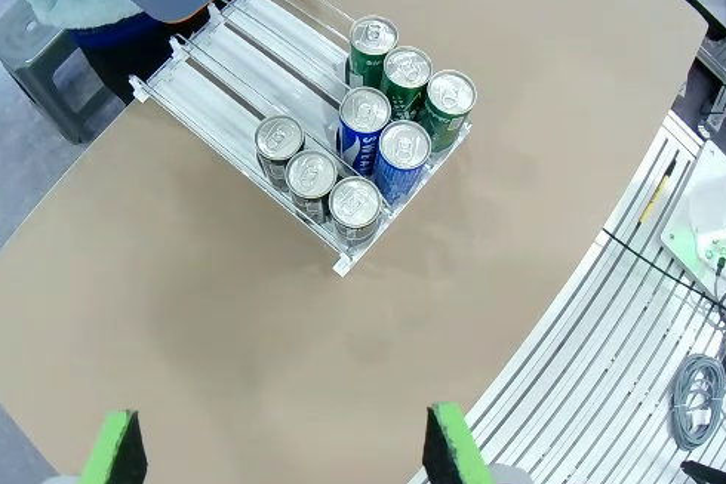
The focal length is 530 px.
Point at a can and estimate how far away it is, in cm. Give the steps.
Position in the image: (406, 142)
Edges: (380, 154), (421, 170)
Size in pixels = √((421 - 380)² + (170 - 154)²) = 44 px
Real size ≈ 4.4 cm
Depth = focal length × real size / size in pixels = 530 × 4.4 / 44 = 53.0 cm
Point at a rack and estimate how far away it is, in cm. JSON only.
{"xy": [264, 58], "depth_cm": 68.7}
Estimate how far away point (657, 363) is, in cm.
69.0
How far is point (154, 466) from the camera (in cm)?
60.6
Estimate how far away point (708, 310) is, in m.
0.693
